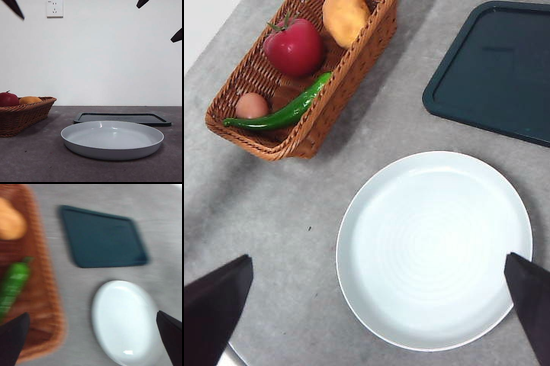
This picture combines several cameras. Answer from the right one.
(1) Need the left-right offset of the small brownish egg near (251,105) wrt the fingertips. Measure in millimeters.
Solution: Maybe 176 millimetres left.
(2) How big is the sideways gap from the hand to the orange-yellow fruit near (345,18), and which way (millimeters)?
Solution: Close to 41 millimetres left.
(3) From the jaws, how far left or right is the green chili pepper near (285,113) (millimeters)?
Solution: Looks like 123 millimetres left.
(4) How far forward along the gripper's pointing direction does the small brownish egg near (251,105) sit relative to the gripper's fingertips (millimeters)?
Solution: The small brownish egg near (251,105) is 379 millimetres ahead.
